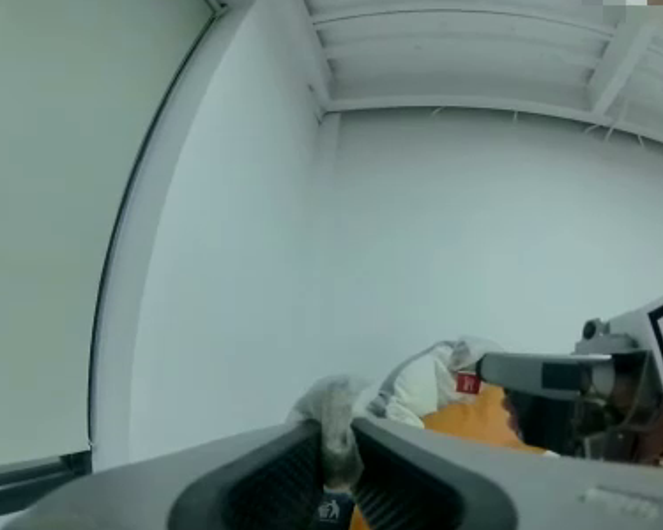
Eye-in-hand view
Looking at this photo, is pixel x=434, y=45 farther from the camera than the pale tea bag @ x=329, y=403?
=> yep
